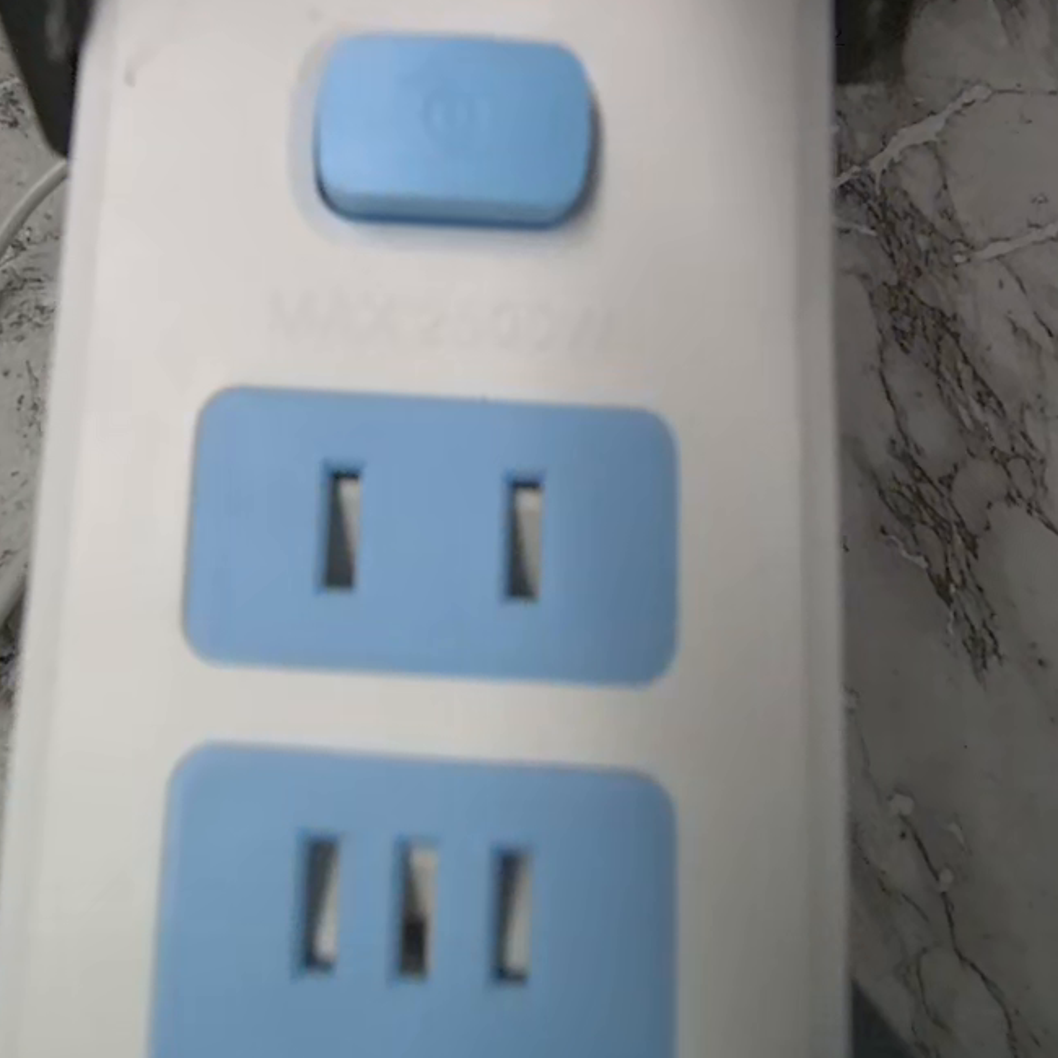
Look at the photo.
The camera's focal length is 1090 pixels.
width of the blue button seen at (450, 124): 0.013 m
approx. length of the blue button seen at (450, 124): 0.020 m
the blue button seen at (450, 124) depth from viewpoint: 0.078 m
